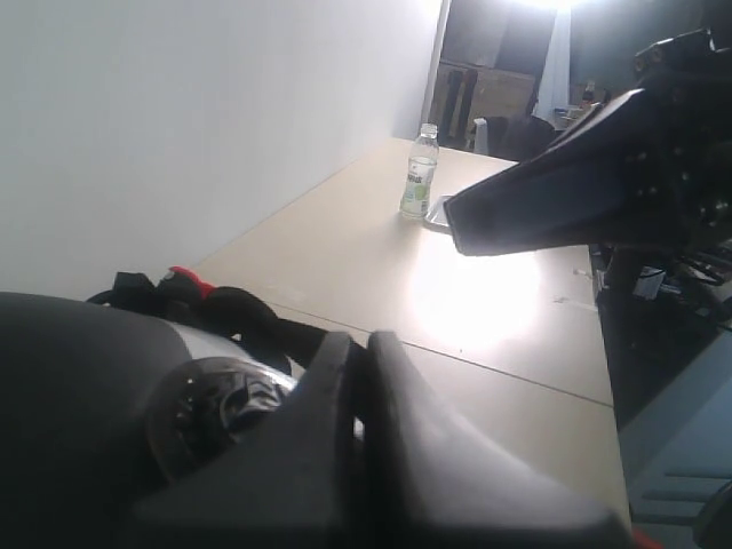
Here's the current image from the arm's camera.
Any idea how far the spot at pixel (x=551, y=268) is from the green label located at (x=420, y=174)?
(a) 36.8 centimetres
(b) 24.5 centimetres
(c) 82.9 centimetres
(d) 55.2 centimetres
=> (b) 24.5 centimetres
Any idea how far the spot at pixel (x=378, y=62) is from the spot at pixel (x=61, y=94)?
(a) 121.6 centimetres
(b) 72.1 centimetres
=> (b) 72.1 centimetres
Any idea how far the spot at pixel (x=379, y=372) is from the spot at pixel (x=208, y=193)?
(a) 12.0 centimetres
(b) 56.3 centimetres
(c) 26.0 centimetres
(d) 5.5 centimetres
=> (b) 56.3 centimetres
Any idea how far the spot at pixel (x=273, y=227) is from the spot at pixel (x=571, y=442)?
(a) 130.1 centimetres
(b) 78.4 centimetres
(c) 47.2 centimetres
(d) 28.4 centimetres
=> (c) 47.2 centimetres
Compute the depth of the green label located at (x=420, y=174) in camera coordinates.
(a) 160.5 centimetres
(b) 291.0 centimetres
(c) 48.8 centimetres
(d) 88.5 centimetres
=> (d) 88.5 centimetres
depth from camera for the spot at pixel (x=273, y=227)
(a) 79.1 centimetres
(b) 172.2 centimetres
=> (a) 79.1 centimetres
